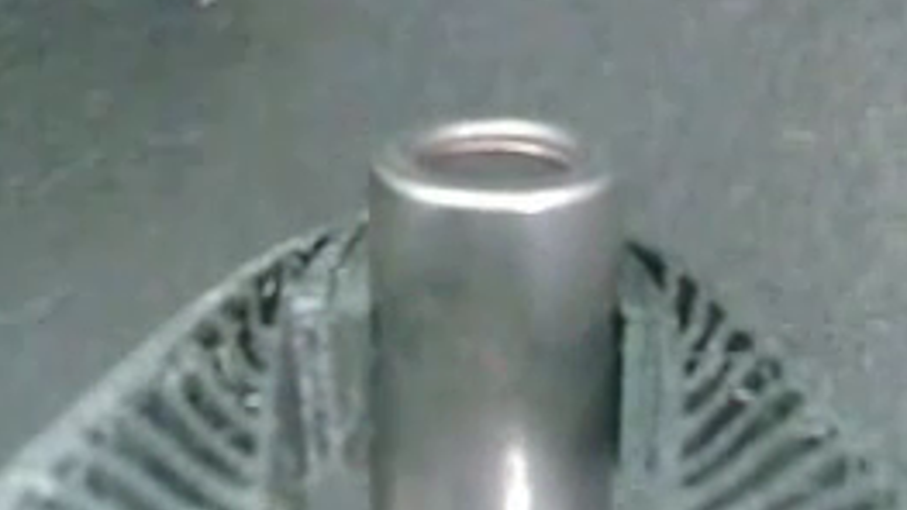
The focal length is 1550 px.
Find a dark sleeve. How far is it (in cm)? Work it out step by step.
Position in the image: (491, 415)
Edge pixels: (370, 382), (619, 382)
Size in pixels = 619 - 370 = 249 px
Actual size: about 1.9 cm
Depth = focal length * actual size / size in pixels = 1550 * 1.9 / 249 = 11.8 cm
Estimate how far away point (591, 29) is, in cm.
20.3
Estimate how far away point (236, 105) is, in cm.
20.5
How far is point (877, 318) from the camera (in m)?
0.20
